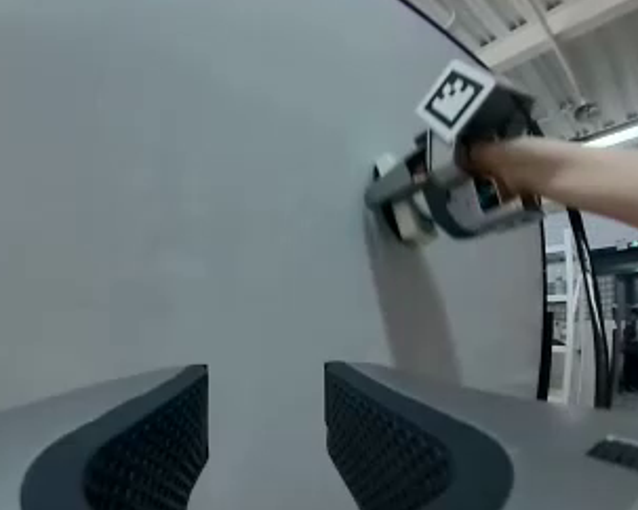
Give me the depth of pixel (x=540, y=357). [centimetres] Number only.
62.1
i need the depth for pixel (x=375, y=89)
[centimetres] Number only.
41.6
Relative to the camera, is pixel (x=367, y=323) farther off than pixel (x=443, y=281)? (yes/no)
no
